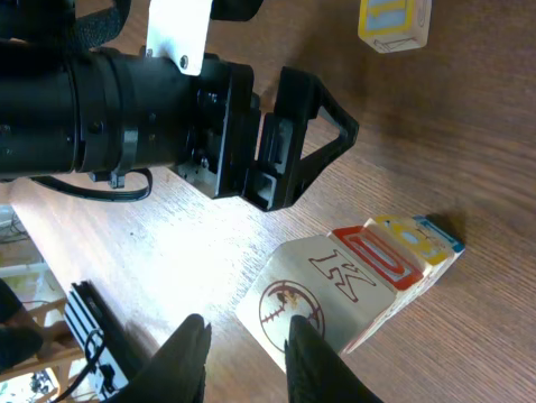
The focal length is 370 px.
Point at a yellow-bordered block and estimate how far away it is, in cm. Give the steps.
Pixel: (393, 28)
Edge pixels: (359, 25), (428, 25)
Span in pixels = 428 - 359 = 69 px
True span ≈ 4.0 cm
Depth = focal length × true span / span in pixels = 370 × 4.0 / 69 = 21.4 cm
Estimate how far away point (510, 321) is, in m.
0.190
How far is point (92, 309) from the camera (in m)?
0.465
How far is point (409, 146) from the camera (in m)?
0.222
